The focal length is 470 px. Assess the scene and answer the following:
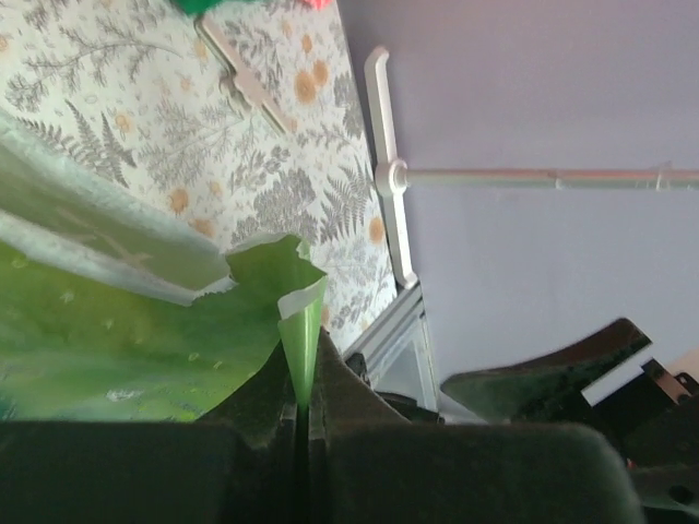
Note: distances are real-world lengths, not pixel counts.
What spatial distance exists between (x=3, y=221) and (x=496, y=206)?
61.0 cm

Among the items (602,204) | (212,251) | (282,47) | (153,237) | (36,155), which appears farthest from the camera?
(602,204)

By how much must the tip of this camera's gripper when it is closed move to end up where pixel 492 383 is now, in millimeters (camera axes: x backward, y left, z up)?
(-125, -94, -49)

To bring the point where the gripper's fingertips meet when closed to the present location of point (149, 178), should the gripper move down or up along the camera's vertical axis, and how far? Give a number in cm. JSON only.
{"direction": "up", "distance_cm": 9.3}

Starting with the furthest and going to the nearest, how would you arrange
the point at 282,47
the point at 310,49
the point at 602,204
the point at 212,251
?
1. the point at 602,204
2. the point at 310,49
3. the point at 282,47
4. the point at 212,251

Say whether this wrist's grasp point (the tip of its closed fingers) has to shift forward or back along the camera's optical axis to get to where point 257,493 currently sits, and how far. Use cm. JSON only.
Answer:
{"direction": "back", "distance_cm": 10.4}

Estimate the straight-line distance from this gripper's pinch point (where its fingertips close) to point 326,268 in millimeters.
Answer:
465

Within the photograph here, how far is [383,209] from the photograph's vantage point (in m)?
0.74

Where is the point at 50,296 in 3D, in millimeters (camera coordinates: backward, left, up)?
(-304, 204, -23)

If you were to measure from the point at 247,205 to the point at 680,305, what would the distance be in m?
0.57

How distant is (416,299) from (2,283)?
642 mm

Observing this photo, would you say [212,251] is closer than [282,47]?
Yes

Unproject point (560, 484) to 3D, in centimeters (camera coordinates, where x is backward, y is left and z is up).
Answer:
(-3.1, -1.4, -1.5)

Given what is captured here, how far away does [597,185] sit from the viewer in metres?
0.58

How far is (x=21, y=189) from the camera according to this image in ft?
1.02

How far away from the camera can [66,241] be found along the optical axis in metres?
0.33

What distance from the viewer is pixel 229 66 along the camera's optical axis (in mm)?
466

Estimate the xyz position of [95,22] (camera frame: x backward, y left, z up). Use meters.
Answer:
(-0.350, 0.198, 0.187)

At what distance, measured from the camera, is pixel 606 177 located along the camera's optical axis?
1.892 ft

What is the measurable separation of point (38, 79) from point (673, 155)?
64.6 cm

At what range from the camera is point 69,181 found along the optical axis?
0.34 meters

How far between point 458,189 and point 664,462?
1.737 ft

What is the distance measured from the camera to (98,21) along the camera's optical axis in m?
0.35

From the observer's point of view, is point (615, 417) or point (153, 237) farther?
point (153, 237)

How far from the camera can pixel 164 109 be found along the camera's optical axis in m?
0.40

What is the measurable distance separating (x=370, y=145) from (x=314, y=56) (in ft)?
0.56

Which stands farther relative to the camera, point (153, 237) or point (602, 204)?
point (602, 204)
